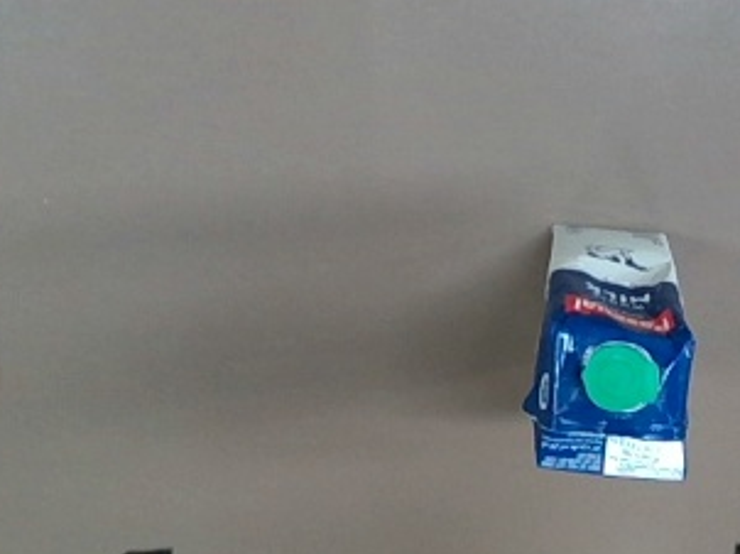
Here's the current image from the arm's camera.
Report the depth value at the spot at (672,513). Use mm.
647 mm.
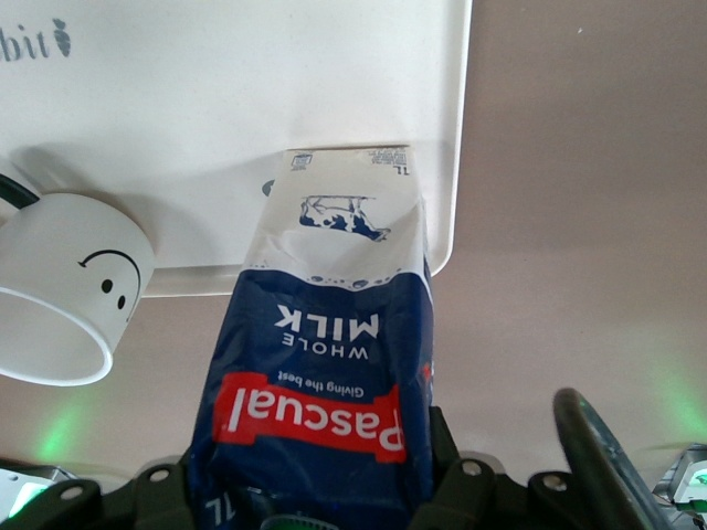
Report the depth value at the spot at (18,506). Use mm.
638 mm.
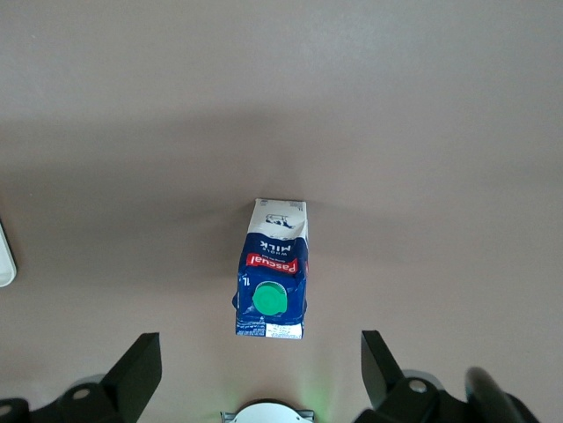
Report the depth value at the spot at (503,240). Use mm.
523 mm.
